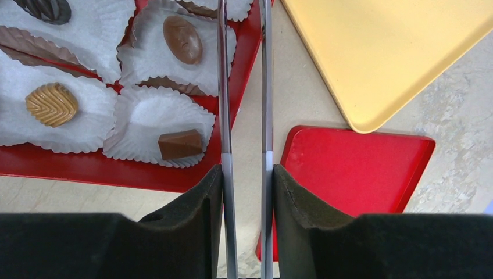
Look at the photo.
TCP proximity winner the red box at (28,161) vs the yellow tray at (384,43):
The red box.
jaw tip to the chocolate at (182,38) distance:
116 millimeters.
